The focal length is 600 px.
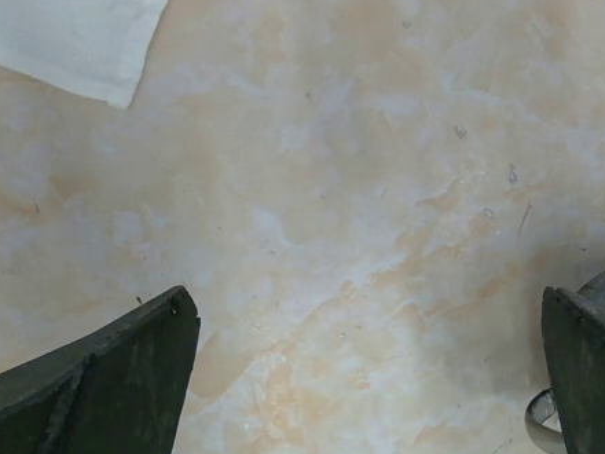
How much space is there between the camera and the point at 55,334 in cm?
29.2

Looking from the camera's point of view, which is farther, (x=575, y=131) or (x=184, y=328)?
(x=575, y=131)

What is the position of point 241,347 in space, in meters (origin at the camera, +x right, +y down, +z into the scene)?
(-0.030, 0.060, 0.304)

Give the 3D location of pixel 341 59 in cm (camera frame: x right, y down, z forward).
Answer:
(2.0, -8.4, 30.0)

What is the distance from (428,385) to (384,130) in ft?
0.457

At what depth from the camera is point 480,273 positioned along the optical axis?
317mm

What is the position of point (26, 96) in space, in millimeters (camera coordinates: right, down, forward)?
(-124, -59, 284)

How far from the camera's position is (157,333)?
125 mm

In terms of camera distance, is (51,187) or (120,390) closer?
(120,390)

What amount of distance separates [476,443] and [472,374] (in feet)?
0.131

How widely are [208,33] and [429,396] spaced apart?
0.219 m

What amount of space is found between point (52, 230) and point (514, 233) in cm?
23.4

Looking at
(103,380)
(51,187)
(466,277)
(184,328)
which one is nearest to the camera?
(103,380)

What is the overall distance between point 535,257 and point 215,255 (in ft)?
0.571

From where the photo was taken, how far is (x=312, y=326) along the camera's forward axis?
307 millimetres

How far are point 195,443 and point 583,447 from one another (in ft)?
0.748

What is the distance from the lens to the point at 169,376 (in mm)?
132

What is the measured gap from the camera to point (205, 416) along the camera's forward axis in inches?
11.96

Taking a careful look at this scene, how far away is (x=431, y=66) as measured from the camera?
306mm

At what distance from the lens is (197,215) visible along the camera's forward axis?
29.6 cm

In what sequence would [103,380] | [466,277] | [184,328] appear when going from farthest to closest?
[466,277] → [184,328] → [103,380]

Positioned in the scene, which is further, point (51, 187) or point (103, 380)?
point (51, 187)

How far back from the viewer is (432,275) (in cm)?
31.4
